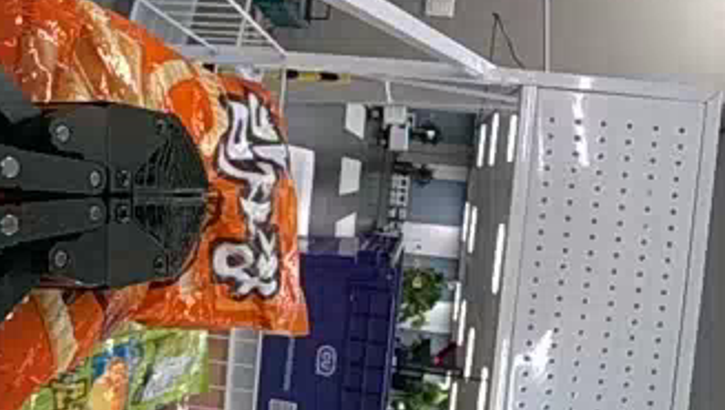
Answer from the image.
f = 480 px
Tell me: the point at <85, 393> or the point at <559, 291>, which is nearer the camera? the point at <85, 393>
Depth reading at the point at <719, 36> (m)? roughly 1.910m
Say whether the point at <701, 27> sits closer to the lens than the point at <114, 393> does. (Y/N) N
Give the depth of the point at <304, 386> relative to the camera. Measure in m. roughly 1.181m
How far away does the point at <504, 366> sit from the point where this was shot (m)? roughly 0.544m
